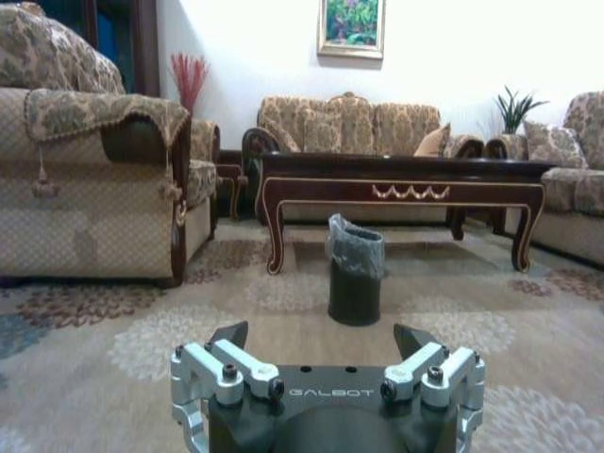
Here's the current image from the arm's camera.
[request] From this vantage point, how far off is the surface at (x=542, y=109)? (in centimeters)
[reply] About 376.6 cm.
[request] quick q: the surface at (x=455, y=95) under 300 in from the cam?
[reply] Yes.
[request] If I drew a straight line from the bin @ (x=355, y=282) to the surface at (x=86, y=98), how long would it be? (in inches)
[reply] About 47.7 in.
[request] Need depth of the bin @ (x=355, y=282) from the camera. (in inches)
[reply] About 46.8 in.
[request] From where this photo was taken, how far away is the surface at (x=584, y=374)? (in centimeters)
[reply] About 97.4 cm.
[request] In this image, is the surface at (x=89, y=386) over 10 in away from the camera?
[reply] Yes.
